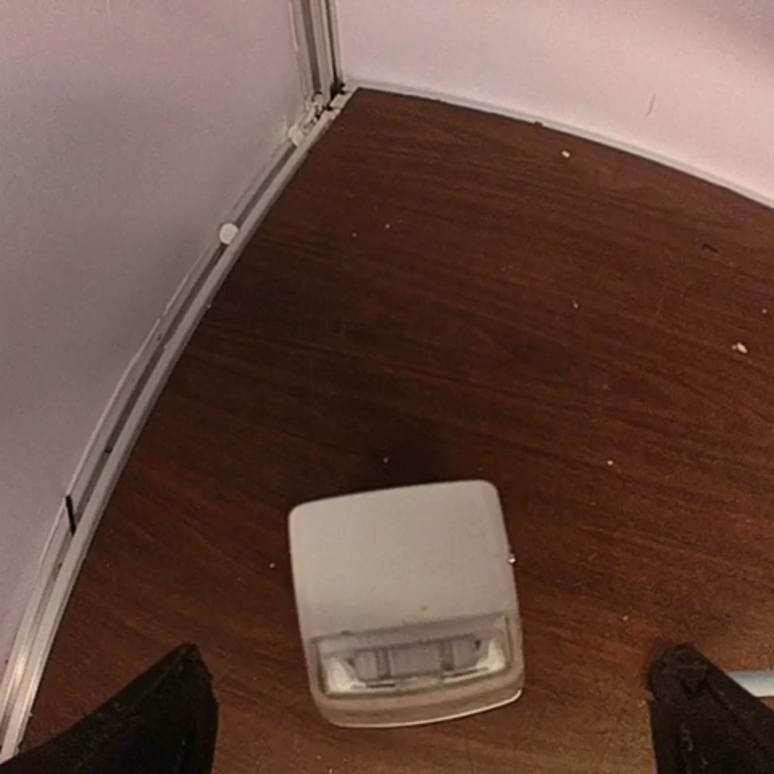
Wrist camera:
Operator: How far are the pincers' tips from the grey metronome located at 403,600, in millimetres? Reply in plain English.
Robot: The separation between the fingertips and the grey metronome located at 403,600 measures 21 millimetres.
